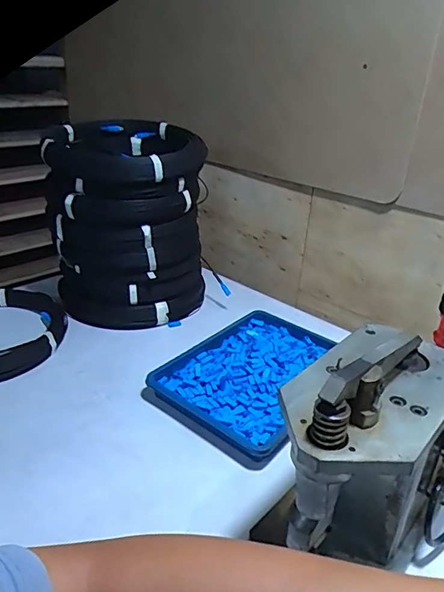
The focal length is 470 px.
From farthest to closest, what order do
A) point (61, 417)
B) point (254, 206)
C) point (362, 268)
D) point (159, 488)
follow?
point (254, 206) > point (362, 268) > point (61, 417) > point (159, 488)

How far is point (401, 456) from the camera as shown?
38.8 cm

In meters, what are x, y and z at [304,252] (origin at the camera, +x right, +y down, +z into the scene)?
(0.196, -0.103, 1.132)

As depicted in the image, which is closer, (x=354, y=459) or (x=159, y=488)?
(x=354, y=459)

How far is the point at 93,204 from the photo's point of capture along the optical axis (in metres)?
0.816

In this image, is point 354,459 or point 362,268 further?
point 362,268

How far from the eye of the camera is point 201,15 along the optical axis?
56.7 centimetres

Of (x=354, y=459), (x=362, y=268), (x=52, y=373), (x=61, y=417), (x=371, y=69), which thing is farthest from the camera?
(x=362, y=268)

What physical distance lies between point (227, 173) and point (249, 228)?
0.530 ft

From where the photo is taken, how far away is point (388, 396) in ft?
1.506

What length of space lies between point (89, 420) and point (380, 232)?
660 millimetres

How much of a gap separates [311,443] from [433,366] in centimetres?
19.0

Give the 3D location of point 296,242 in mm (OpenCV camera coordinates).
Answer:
(180, -129, 1136)

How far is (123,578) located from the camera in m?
0.283

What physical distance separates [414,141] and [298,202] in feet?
1.028

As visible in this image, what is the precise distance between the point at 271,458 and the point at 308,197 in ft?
2.058

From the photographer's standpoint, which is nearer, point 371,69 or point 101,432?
point 101,432

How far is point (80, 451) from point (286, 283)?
715mm

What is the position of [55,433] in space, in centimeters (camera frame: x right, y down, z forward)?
(-23.7, 19.5, 67.3)

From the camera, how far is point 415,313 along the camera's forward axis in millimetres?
997

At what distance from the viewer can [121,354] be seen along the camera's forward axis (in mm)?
871

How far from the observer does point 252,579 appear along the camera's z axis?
272 mm

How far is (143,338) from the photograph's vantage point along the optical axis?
0.937m
